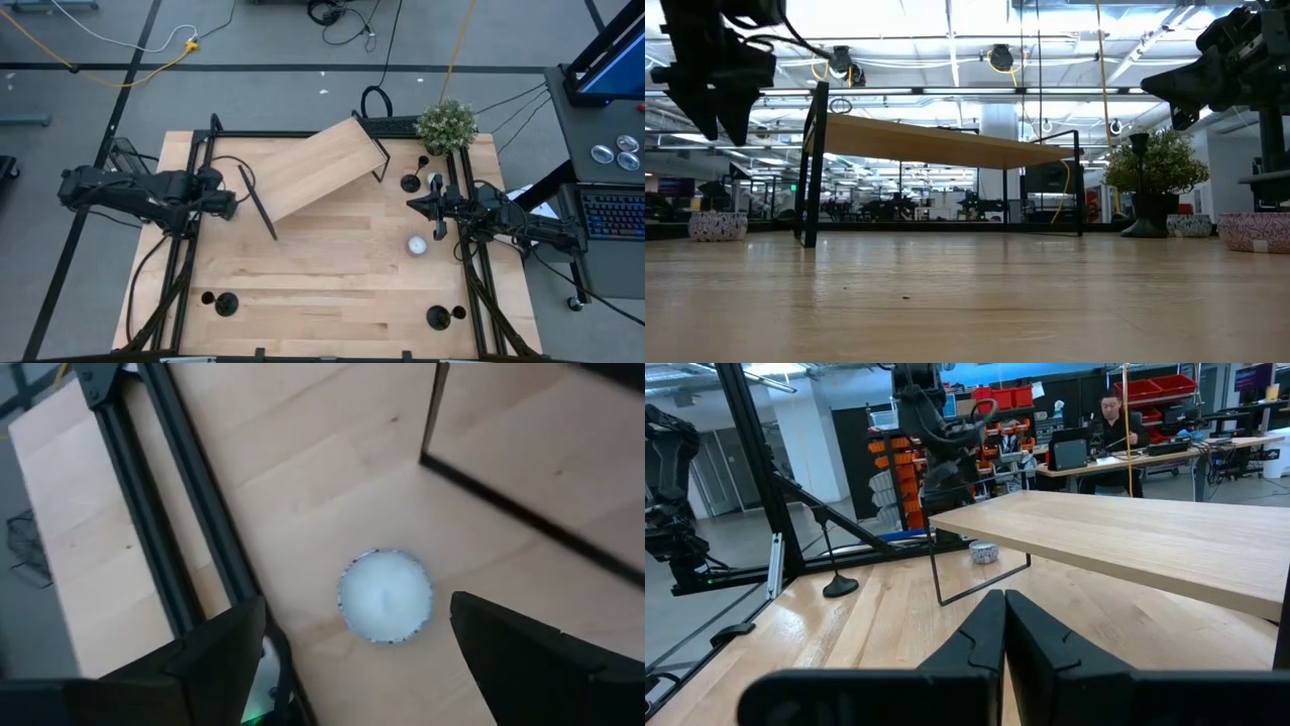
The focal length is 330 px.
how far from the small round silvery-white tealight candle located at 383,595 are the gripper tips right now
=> approx. 9.7 cm
